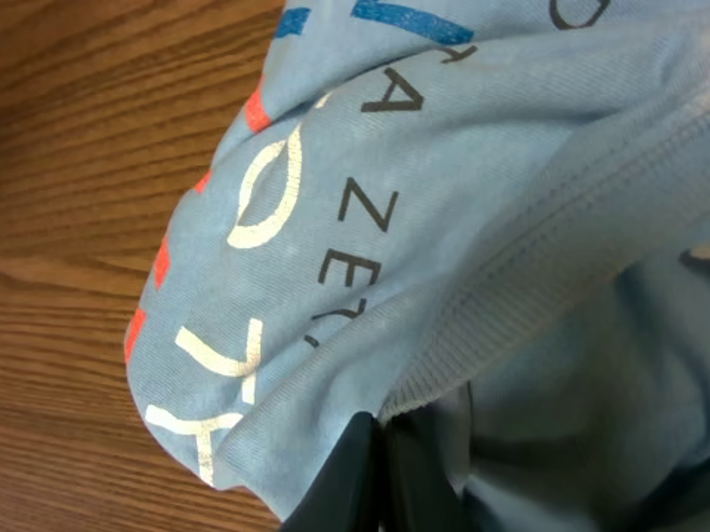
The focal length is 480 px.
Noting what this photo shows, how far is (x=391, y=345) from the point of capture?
0.111 metres

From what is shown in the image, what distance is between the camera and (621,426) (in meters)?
0.104

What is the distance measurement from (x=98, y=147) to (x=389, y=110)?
0.537 ft

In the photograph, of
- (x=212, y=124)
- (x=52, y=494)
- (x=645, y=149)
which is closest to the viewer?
(x=645, y=149)

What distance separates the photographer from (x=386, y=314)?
11.1 centimetres

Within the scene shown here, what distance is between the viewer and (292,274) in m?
0.120

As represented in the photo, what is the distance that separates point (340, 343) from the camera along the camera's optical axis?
114mm

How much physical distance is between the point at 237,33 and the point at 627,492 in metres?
0.201

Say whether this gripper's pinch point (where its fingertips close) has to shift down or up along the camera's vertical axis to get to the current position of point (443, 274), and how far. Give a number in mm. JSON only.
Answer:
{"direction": "up", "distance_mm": 33}

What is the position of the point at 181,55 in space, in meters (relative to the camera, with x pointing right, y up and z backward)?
(-0.072, 0.088, -0.202)

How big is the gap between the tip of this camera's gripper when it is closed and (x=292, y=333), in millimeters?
38

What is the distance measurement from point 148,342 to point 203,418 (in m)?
0.028

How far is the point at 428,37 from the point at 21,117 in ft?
0.706

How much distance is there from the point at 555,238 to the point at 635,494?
6.4 cm

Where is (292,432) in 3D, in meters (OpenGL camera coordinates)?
(-0.015, -0.040, -0.116)

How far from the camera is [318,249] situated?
4.64 inches

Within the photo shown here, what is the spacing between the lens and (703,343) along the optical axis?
0.322 feet

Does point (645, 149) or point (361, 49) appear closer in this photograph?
point (645, 149)

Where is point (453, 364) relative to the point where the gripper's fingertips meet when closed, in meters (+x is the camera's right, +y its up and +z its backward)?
(0.015, 0.015, 0.000)

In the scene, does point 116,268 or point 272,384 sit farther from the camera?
point 116,268

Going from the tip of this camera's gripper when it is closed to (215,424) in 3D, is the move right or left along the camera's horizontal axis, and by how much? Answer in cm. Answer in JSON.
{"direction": "left", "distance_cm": 4.3}

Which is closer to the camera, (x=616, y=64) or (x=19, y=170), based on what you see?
(x=616, y=64)

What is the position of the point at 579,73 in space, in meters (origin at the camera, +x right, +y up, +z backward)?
(0.047, 0.040, -0.097)

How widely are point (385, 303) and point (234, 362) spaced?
0.043 meters

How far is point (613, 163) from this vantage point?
8.9 centimetres

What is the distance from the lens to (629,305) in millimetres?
102

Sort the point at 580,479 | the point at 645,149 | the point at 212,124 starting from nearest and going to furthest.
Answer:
1. the point at 645,149
2. the point at 580,479
3. the point at 212,124
